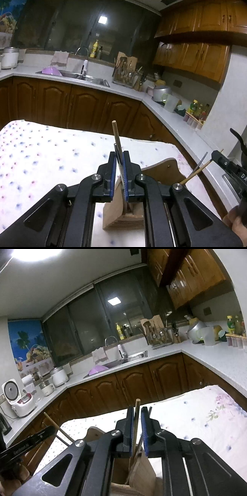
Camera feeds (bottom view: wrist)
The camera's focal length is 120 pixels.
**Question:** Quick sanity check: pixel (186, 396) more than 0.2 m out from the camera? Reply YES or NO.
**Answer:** YES

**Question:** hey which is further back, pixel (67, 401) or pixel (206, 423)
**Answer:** pixel (67, 401)

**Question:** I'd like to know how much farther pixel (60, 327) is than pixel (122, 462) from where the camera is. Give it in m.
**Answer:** about 1.76 m

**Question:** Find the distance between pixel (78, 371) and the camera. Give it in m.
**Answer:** about 1.93 m

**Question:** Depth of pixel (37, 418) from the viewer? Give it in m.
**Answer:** about 0.86 m

